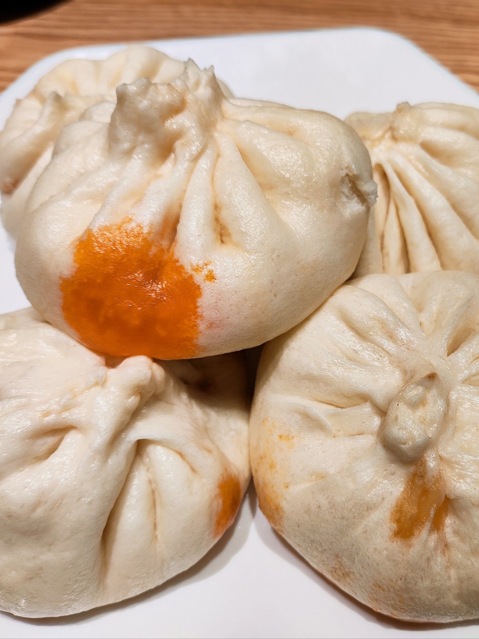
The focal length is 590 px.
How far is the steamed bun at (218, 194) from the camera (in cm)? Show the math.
Edge pixels: (25, 209), (370, 209)
Physical span ~ 9.2 cm
Apparent span = 370 - 25 = 345 px
Depth = focal length * physical span / apparent span = 590 * 9.2 / 345 = 15.7 cm
